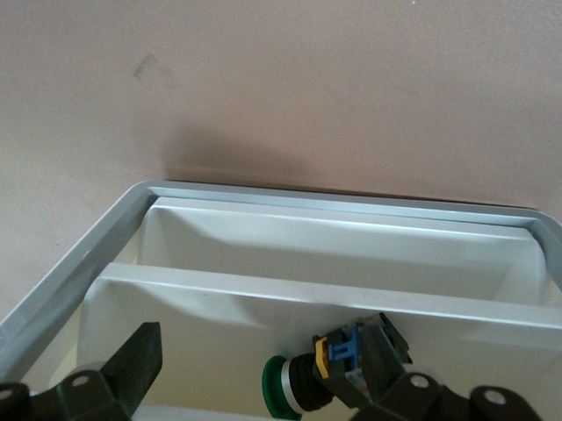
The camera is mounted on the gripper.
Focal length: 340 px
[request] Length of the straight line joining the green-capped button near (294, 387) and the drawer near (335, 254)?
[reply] 3.6 inches
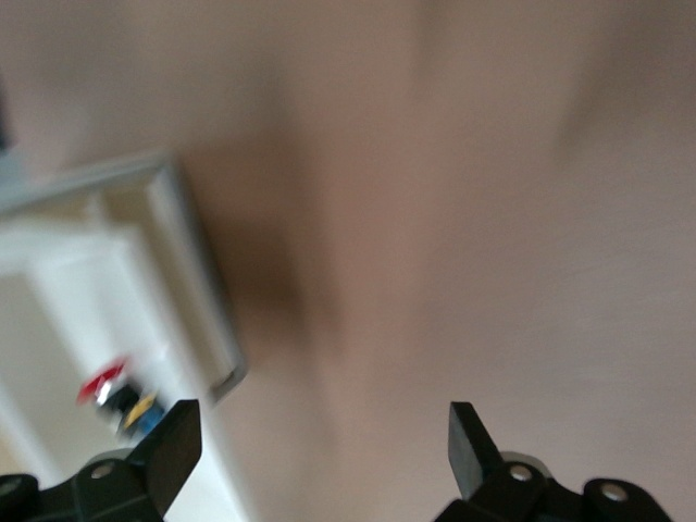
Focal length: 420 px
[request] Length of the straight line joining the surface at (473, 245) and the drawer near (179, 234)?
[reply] 12.3 inches
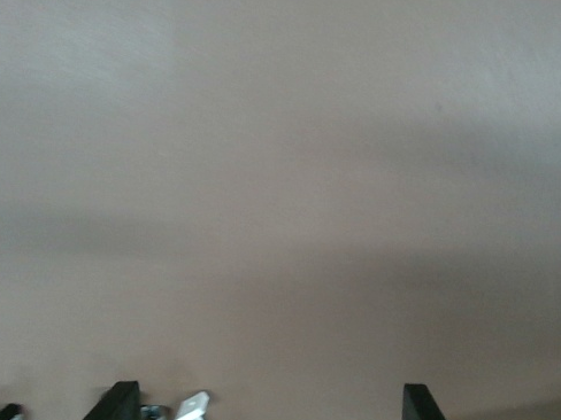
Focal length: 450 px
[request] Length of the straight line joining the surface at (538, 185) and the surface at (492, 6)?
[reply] 5.4 inches
